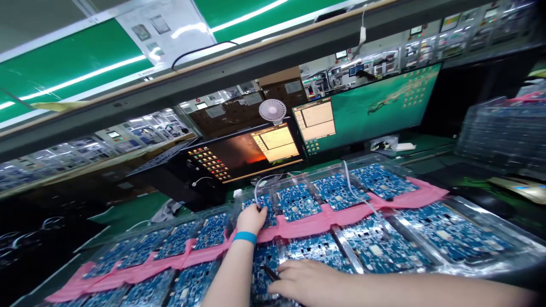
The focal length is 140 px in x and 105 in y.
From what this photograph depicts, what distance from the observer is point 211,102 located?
119.02 inches

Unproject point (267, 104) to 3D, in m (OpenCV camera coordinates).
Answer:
(-0.038, -0.218, 0.460)

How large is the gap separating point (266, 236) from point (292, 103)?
900 mm

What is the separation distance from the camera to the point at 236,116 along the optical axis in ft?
2.821

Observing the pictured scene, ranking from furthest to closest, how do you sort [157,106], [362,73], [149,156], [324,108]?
1. [362,73]
2. [149,156]
3. [157,106]
4. [324,108]

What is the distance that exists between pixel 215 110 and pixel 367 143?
92.5 cm

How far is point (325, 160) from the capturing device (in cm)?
75.3

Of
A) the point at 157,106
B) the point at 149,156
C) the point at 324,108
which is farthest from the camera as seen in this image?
the point at 149,156

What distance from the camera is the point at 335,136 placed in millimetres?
597

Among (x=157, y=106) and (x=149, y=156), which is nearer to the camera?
(x=157, y=106)

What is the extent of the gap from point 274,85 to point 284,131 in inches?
19.70

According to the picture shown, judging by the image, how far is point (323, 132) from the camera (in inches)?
22.52

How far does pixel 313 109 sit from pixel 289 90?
0.444 meters

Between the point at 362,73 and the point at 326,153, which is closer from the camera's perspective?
the point at 326,153

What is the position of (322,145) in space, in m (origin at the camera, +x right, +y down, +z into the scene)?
(0.199, -0.048, 0.617)

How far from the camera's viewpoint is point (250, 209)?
1.213ft

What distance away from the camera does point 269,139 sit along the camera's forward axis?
0.540 metres

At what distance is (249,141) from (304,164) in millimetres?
375

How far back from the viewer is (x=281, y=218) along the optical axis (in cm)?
39.1

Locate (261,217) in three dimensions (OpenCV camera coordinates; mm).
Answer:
(-45, 223, 358)

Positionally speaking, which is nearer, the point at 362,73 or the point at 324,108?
the point at 324,108

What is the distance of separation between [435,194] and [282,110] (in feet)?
1.697

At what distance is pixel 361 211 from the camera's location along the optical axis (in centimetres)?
32.7
